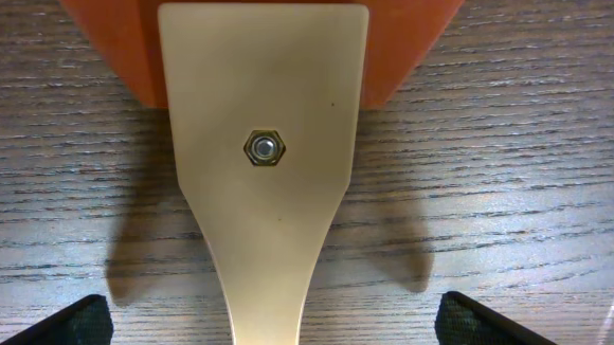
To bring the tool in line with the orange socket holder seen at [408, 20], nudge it right.
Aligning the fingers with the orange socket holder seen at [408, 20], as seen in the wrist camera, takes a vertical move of 2.9 in up.
